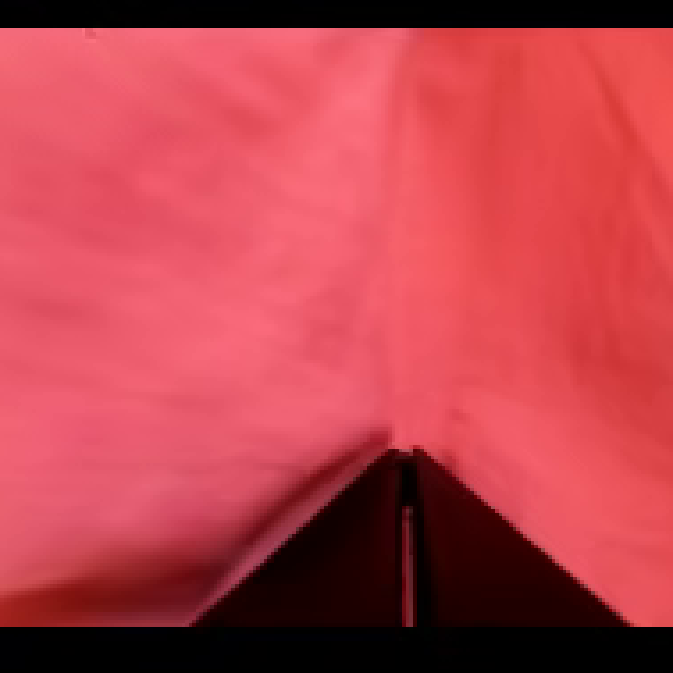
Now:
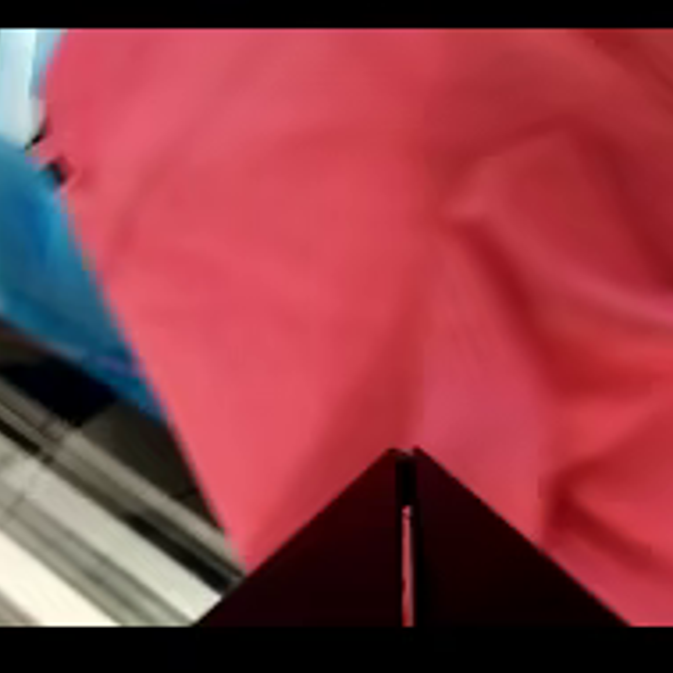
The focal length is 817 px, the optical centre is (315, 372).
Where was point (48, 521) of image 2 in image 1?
out of view
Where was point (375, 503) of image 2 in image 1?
on the gripper
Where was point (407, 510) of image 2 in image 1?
on the gripper
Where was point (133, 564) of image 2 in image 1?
out of view
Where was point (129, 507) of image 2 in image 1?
out of view
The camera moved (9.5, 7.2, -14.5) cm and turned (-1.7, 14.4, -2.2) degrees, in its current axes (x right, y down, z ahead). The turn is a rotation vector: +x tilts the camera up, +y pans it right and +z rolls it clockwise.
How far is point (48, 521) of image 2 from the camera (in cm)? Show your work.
Same point in image 1: out of view, so can't triangulate
Estimated depth ≈ 44.9 cm
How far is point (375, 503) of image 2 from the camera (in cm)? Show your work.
Same point in image 1: it moves with the camera, so can't triangulate
Estimated depth ≈ 13.6 cm
